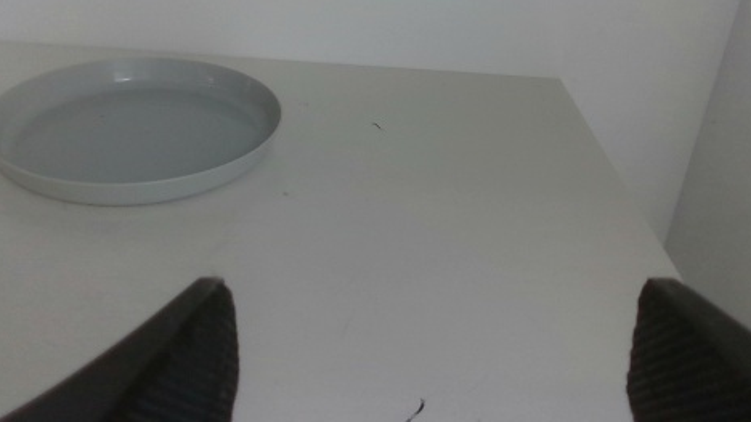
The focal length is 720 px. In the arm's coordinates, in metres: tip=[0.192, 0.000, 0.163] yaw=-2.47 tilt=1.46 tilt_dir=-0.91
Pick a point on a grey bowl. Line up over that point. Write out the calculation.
Grey bowl: at (130, 132)
Going straight down, the gripper lands: below the picture
Error right in the picture ≈ -0.179 m
Error up in the picture ≈ 0.353 m
Picture right, in the arm's axes = (cos(yaw), sin(yaw)) = (cos(-2.47), sin(-2.47)) = (-0.783, -0.622)
Picture up, in the arm's axes = (-sin(yaw), cos(yaw)) = (0.622, -0.783)
Move = error right × picture right + error up × picture up = -0.179 × (-0.783, -0.622) + 0.353 × (0.622, -0.783) = (0.360, -0.165) m
Target = tip + move = (0.192, 0.000) + (0.360, -0.165) = (0.552, -0.165) m
Length of the move = √(0.360² + (-0.165)²) = 0.396 m
Lined up before moving (within 0.02 m)? 0.396 ≥ 0.02, so no
